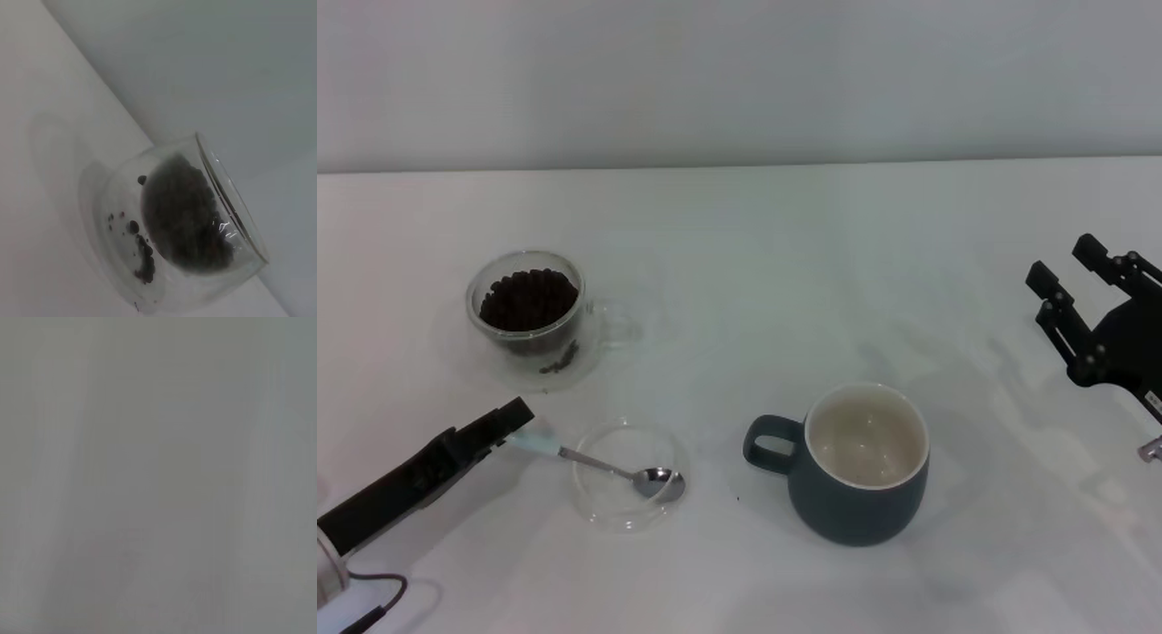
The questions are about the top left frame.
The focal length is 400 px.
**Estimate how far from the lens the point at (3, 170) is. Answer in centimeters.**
18.8 centimeters.

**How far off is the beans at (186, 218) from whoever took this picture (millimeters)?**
212 millimeters or so.

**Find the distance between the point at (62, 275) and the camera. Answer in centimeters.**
Looks like 18.8 centimeters.

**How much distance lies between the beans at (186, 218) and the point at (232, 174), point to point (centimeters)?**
Approximately 36.3 centimeters.

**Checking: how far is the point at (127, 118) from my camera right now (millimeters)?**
442 millimeters.

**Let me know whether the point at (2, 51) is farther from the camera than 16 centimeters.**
Yes.

